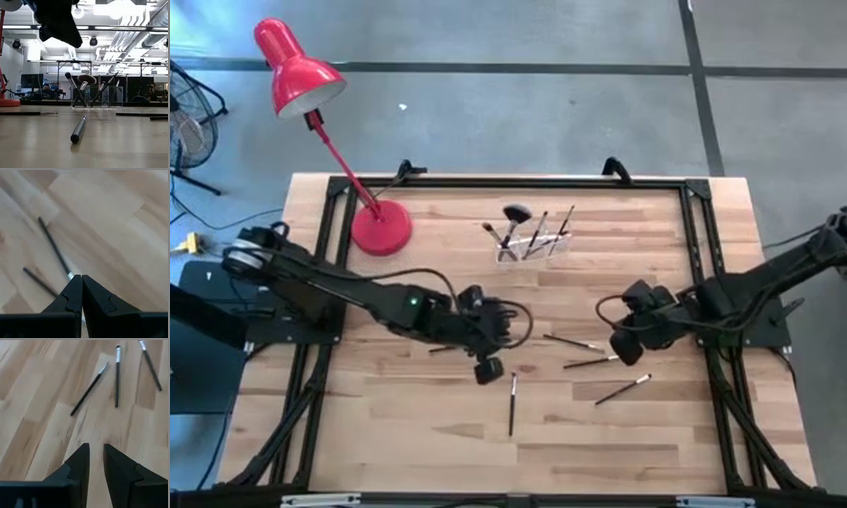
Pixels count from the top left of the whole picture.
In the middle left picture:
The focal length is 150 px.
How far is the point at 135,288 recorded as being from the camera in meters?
0.197

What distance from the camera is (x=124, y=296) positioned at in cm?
19.8

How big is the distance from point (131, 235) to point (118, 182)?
82 mm

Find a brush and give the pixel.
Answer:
(56, 250)

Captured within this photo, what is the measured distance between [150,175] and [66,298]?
0.220 metres

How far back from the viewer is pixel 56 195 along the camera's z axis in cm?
24.6

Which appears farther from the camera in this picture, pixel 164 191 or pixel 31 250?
pixel 31 250

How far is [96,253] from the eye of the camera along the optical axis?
0.706 ft

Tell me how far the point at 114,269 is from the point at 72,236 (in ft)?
0.247

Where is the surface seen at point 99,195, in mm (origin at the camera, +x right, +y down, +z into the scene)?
(21, -86, 230)

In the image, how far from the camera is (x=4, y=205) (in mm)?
267

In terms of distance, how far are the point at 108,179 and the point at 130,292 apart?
16.3cm

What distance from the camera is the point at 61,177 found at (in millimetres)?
251

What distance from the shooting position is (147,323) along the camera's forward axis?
3.7 centimetres

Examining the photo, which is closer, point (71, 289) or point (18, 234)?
point (71, 289)

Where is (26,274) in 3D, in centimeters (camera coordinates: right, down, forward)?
(-9.0, 3.1, 23.2)

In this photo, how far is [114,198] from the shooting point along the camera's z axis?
0.735ft
